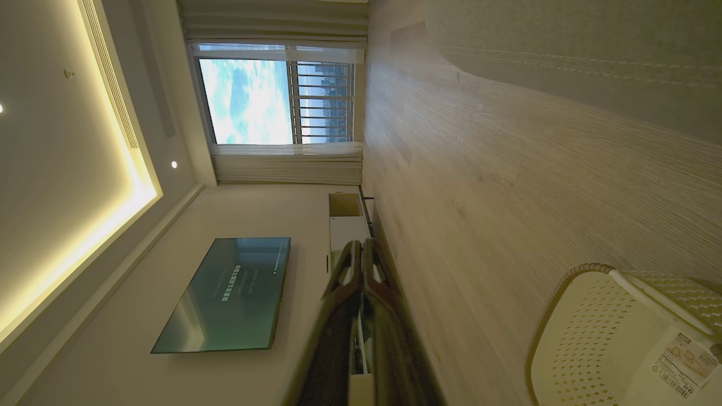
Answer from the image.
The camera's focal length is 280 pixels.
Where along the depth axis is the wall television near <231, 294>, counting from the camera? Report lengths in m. 2.137 meters
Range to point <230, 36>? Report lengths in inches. 128.9 inches
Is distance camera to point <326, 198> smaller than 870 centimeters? Yes
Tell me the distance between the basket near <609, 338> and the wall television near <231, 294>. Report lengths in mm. 2243 millimeters
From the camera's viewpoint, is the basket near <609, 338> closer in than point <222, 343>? Yes
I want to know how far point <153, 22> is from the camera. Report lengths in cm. 309.0 centimeters
